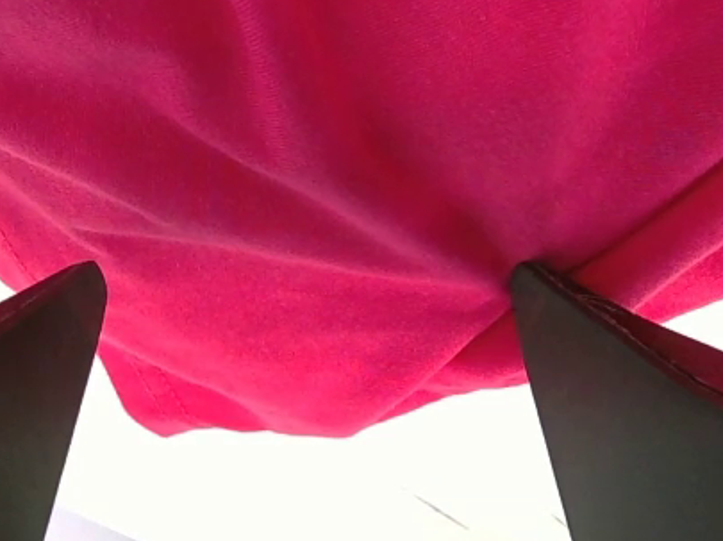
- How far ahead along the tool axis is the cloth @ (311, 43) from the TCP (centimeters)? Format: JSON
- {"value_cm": 0.6}
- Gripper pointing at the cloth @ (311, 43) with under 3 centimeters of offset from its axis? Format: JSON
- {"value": false}
